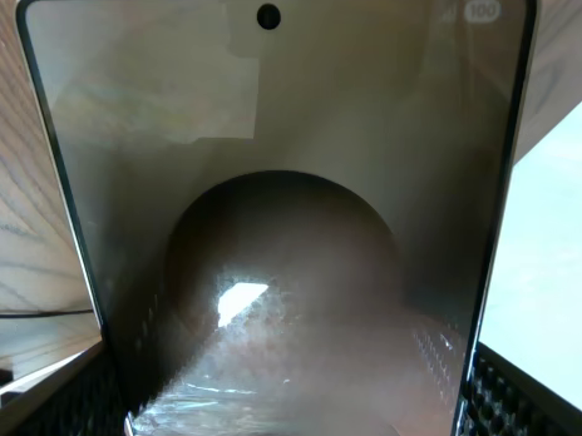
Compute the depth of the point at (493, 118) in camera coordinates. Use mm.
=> It's roughly 67 millimeters from the lens.
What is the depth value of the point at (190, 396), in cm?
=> Around 9.0 centimeters.
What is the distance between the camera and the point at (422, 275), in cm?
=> It's about 7.8 centimeters away.
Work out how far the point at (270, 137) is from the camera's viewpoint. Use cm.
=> I'd estimate 7.0 centimeters.
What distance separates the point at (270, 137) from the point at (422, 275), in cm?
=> It's about 3.9 centimeters.
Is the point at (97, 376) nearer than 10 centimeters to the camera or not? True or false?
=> True.
